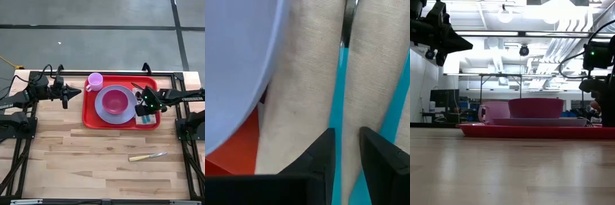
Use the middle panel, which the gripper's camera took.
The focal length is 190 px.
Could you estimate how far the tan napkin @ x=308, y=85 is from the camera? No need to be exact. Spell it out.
Eleven centimetres
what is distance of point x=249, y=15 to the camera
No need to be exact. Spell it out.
Twelve centimetres
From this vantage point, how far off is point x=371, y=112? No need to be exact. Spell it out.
Ten centimetres
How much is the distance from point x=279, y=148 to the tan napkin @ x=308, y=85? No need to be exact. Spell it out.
Five centimetres
